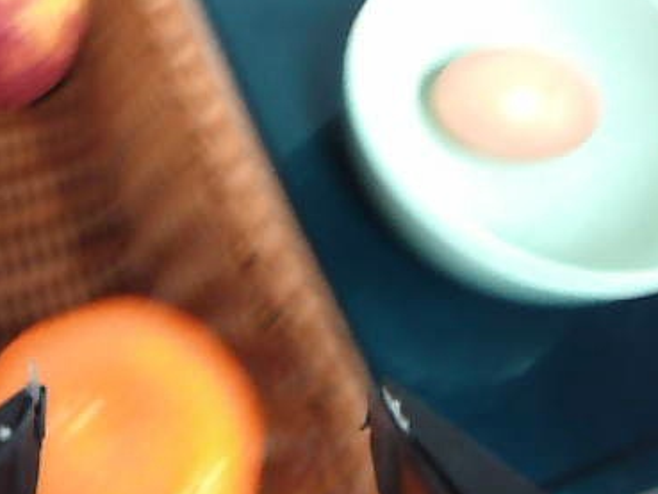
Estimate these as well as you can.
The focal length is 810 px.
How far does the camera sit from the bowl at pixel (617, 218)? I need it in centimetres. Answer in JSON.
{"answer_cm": 30}
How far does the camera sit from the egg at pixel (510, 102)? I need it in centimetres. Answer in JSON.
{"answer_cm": 32}
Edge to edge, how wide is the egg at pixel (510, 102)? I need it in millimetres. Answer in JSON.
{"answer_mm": 46}
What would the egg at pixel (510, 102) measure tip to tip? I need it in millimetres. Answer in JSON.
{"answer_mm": 66}
